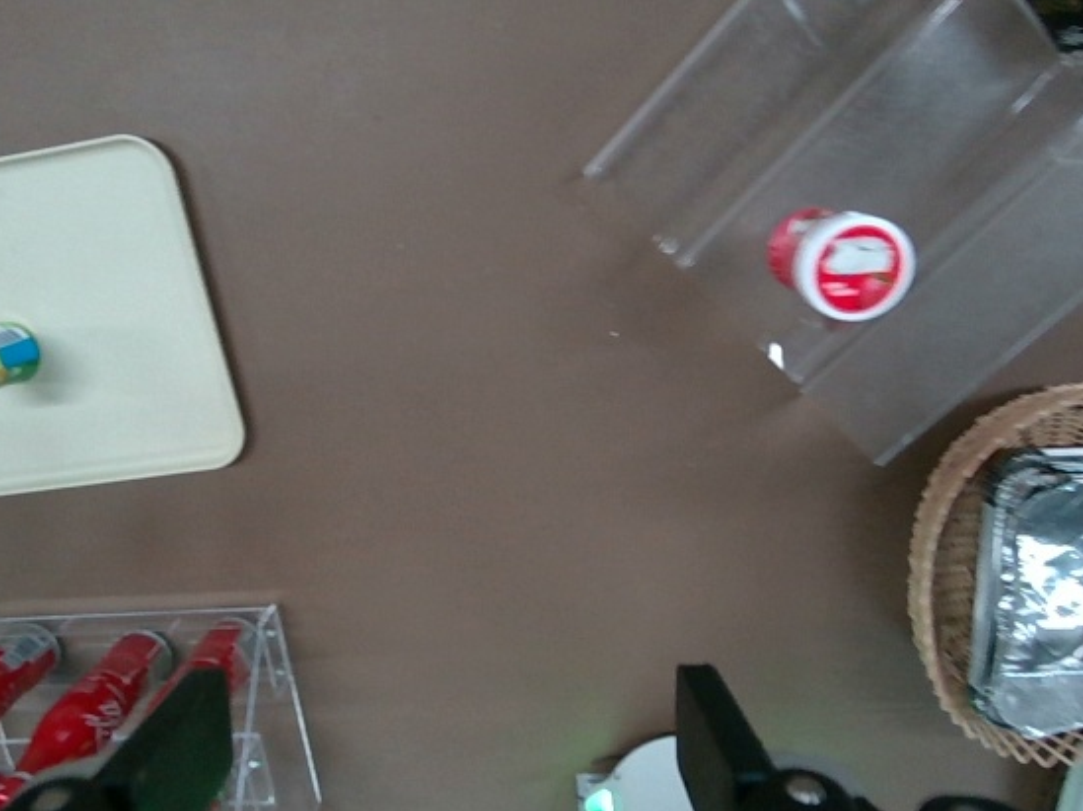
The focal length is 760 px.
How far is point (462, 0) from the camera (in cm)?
51.8
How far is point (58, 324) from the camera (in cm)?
61.1
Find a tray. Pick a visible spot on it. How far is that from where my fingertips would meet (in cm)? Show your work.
Where the fingertips would meet: pixel (456, 670), depth ≈ 15.5 cm
Tray: pixel (83, 312), depth ≈ 60.7 cm
Ahead = object depth − fingertip depth = 60.7 − 15.5 = 45.2 cm
Right of the fingertips ≈ -32.8 cm
Down from the fingertips ≈ -13.1 cm
Distance = √(ahead² + right² + down²) = √(45.2² + (-32.8)² + (-13.1)²) = 57.4 cm
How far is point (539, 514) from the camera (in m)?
0.631
